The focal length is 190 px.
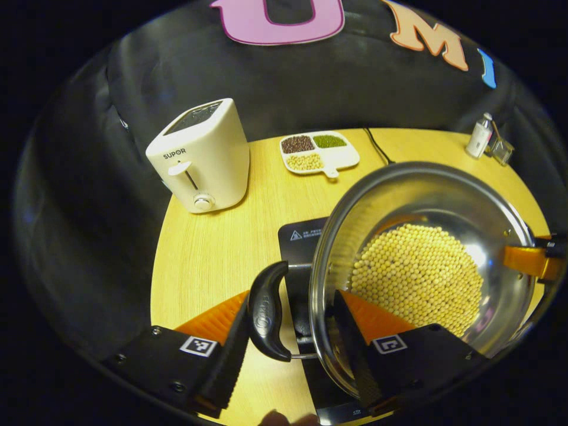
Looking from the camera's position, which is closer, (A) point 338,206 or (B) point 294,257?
(A) point 338,206

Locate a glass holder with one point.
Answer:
(502, 151)

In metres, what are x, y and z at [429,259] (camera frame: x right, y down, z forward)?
(0.164, 0.059, 0.160)

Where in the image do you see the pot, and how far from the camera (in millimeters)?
[422,271], 154 millimeters

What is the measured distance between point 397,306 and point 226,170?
284 millimetres

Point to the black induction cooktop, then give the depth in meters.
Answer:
[300, 236], 0.210 meters

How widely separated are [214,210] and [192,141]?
0.139m

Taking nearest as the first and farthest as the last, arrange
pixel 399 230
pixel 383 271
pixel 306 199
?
pixel 383 271 < pixel 399 230 < pixel 306 199

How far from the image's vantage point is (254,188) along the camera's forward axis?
337 millimetres

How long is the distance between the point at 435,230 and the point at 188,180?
0.331m

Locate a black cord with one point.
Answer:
(377, 147)

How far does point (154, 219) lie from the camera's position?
468 mm

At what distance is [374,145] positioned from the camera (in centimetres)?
38.1

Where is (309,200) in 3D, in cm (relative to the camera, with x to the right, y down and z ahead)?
(4.2, -2.2, 30.4)

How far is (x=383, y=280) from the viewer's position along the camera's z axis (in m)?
0.158

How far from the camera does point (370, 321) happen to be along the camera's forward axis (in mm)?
83

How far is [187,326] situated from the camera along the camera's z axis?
0.081 meters

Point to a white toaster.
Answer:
[199,157]

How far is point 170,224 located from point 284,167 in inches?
10.02

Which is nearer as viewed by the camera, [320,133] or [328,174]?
[328,174]

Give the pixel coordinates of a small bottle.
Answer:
[479,136]

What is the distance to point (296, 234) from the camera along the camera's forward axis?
0.700ft

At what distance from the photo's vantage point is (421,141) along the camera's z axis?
1.248ft
